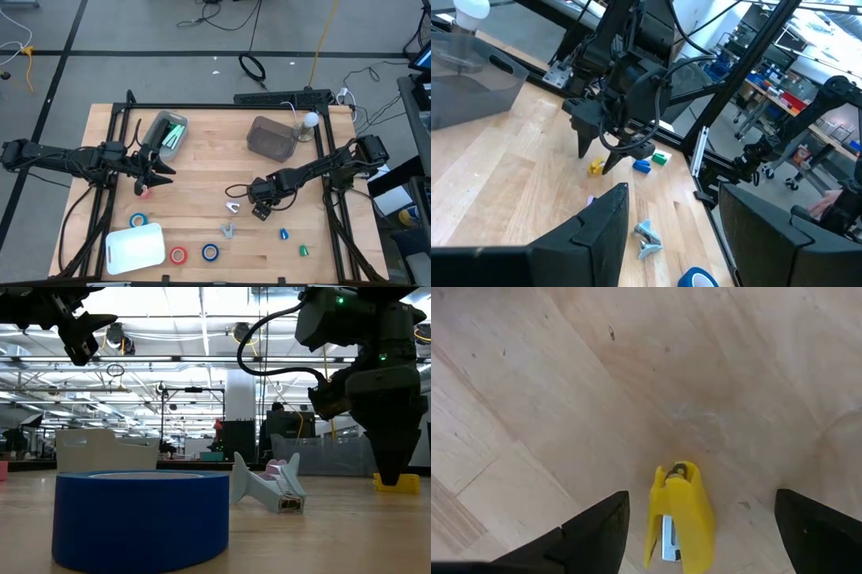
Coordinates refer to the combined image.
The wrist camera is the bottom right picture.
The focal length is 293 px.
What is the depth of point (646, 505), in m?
0.113
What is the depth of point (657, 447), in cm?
10.5
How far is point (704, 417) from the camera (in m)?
0.098
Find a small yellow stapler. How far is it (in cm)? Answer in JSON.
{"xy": [680, 520], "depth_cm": 9.7}
